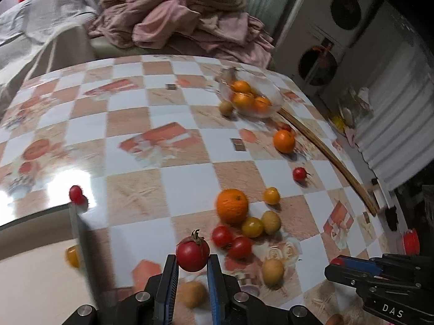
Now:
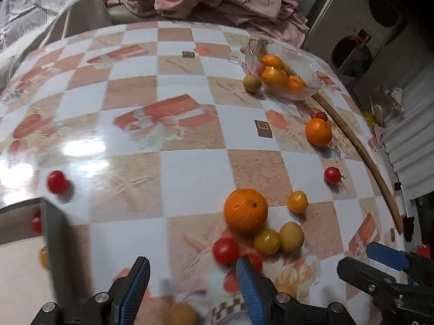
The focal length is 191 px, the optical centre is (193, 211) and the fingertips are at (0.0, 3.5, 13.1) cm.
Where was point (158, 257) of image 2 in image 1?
[169, 247]
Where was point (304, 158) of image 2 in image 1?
[274, 164]
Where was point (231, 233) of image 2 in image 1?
[223, 223]
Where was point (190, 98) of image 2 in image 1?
[178, 125]
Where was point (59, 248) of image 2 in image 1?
[84, 249]
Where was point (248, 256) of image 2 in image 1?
[238, 240]
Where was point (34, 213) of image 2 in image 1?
[59, 219]
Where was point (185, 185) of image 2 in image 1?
[183, 192]
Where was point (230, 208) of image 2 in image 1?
[220, 203]
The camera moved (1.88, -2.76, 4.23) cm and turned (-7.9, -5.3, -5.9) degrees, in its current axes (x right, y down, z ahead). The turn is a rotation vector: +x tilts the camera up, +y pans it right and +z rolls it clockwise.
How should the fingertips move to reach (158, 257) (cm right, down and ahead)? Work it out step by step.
In image 1: (169, 247)
Lens distortion: small
Corrected for the turn = (169, 247) rotated by (7.9, 5.3, 5.9) degrees = (185, 218)
Shift in y = 218 - 257 = -39 px
Pixels from centre = 218 - 211 = 7 px
Depth = (focal length × move down - pixels from centre × move ahead) / shift = (191 × (-2.76) - 7 × 4.23) / (-39) = (-527.16 - 29.61) / (-39) = -556.77 / (-39) = 14.3 cm
Right of the camera = (x - centre x) × depth / focal length = (158 - 193) × 14.3 / 191 = -2.6 cm
Down from the camera = (y - centre y) × depth / focal length = (257 - 211) × 14.3 / 191 = 3.4 cm
Offset = (right, down, depth) - fingertips = (-2.6, 3.4, 14.3) - (0.0, 3.5, 13.1) = (-2.6, -0.1, 1.2) cm
Between the fingers? maybe
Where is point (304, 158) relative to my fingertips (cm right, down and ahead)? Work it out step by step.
In image 1: (274, 164)
Lens distortion: too large to triangulate
Depth ≈ 19.5 cm
Right of the camera ≈ 13.3 cm
Down from the camera ≈ -6.3 cm
Offset = (right, down, depth) - fingertips = (13.3, -6.3, 19.5) - (0.0, 3.5, 13.1) = (13.3, -9.8, 6.4) cm
Between the fingers? no
